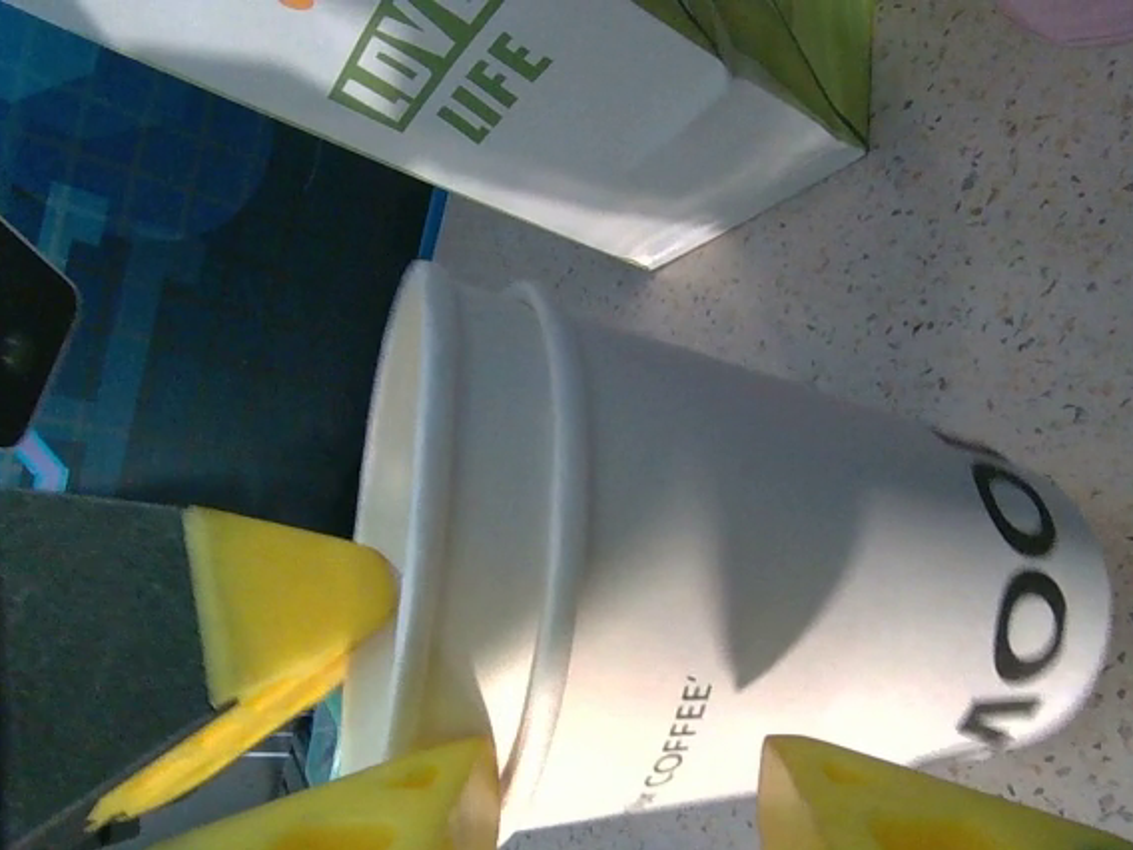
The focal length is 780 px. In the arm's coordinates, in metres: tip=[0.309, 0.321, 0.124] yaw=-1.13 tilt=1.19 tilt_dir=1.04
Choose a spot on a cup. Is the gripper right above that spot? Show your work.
Cup: at (772, 579)
Spot straight below the gripper: (1092, 790)
Offset right in the image: about 0.010 m, ignoring height (the point only appears left of the landing spot because of the viewpoint)
Offset up in the image: about 0.024 m
Image right, in the arm's axes = (cos(yaw), sin(yaw)) = (cos(-1.13), sin(-1.13)) = (0.427, -0.904)
Image up, in the arm's axes = (-sin(yaw), cos(yaw)) = (0.904, 0.427)
Move = offset right * image right + offset up * image up = 0.010 * (0.427, -0.904) + 0.024 * (0.904, 0.427) = (0.026, 0.001) m
Goal = tip + move = (0.309, 0.321) + (0.026, 0.001) = (0.335, 0.322) m
Length of the move = sqrt(0.026^2 + 0.001^2) = 0.026 m
Lined up (within 0.02 m)? 0.026 >= 0.02, so no
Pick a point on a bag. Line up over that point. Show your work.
Bag: at (573, 100)
Spot straight below the gripper: (1092, 790)
Offset right in the image: about -0.057 m
Offset up in the image: about 0.184 m
Image right, in the arm's axes = (cos(yaw), sin(yaw)) = (cos(-1.13), sin(-1.13)) = (0.427, -0.904)
Image up, in the arm's axes = (-sin(yaw), cos(yaw)) = (0.904, 0.427)
Move = offset right * image right + offset up * image up = -0.057 * (0.427, -0.904) + 0.184 * (0.904, 0.427) = (0.142, 0.130) m
Goal = tip + move = (0.309, 0.321) + (0.142, 0.130) = (0.451, 0.451) m
Length of the move = sqrt(0.142^2 + 0.130^2) = 0.193 m
Lined up to begin with (within 0.02 m)? 0.193 >= 0.02, so no
